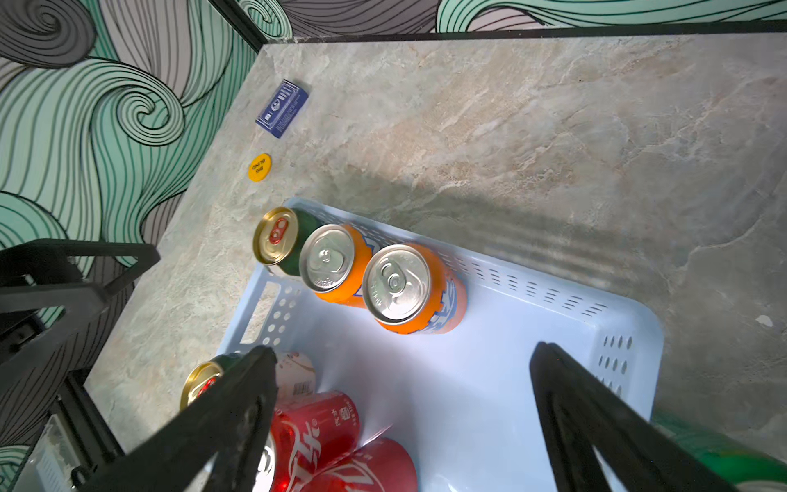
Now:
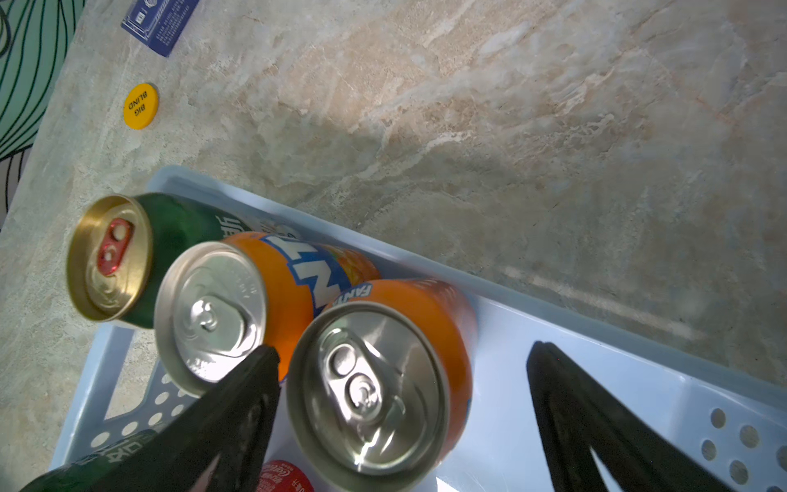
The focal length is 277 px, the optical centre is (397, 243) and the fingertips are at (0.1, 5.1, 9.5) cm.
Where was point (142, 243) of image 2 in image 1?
[293, 229]
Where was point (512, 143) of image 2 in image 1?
[491, 187]
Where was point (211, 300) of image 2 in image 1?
[328, 249]
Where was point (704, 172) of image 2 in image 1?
[607, 202]
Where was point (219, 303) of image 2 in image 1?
[332, 250]
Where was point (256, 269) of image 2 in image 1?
[350, 236]
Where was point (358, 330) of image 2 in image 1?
[395, 258]
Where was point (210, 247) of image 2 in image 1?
[329, 227]
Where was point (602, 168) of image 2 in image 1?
[545, 200]
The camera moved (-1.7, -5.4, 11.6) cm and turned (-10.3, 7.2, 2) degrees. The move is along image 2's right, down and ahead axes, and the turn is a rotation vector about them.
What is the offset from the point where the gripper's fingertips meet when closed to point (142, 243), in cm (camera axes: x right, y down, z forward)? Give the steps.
Match in image 1: (293, 229)
Lens distortion: small
Without the rotation = (293, 229) rotated by (10.3, -7.2, -2) degrees = (246, 180)
Shift in x = 246 - 142 = 104 px
Pixels from centre = 246 - 397 = -151 px
Depth = (focal length × move right - pixels from centre × move ahead) / shift = (277 × (-1.7) - (-151) × 11.6) / 104 = (-470.9 - (-1751.6)) / 104 = 1280.7 / 104 = 12.3 cm
Right of the camera = (x - centre x) × depth / focal length = (142 - 397) × 12.3 / 277 = -11.3 cm
Down from the camera = (y - centre y) × depth / focal length = (243 - 243) × 12.3 / 277 = 0.0 cm
From the fingertips = (right, down, depth) - fingertips = (-11.3, 0.0, 12.3) - (0.1, 5.1, 9.5) = (-11.4, -5.1, 2.8) cm
Between the fingers? no
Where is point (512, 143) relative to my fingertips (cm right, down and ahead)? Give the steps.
Match in image 1: (491, 187)
Lens distortion: small
Without the rotation = (491, 187) rotated by (10.3, -7.2, -2) degrees = (455, 133)
Shift in x = 455 - 512 = -57 px
Pixels from centre = 455 - 397 = 58 px
Depth = (focal length × move right - pixels from centre × move ahead) / shift = (277 × (-1.7) - 58 × 11.6) / (-57) = (-470.9 - 672.8) / (-57) = -1143.7 / (-57) = 20.1 cm
Right of the camera ≈ 8.3 cm
Down from the camera ≈ -6.7 cm
From the fingertips = (right, down, depth) - fingertips = (8.3, -6.7, 20.1) - (0.1, 5.1, 9.5) = (8.2, -11.8, 10.6) cm
Between the fingers? no
